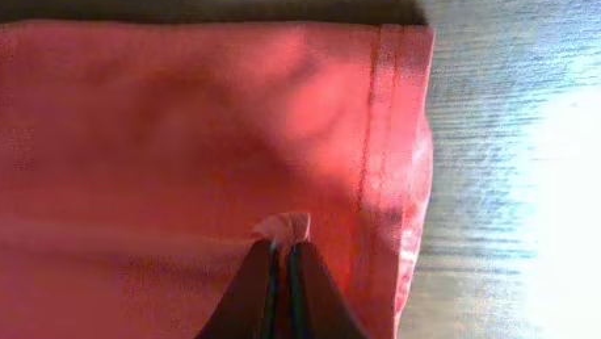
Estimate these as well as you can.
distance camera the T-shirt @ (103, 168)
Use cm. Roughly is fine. 16 cm
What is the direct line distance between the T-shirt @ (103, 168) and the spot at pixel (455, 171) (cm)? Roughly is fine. 13 cm
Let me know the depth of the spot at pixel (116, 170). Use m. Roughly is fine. 0.16 m
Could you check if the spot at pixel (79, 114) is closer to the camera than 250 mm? Yes
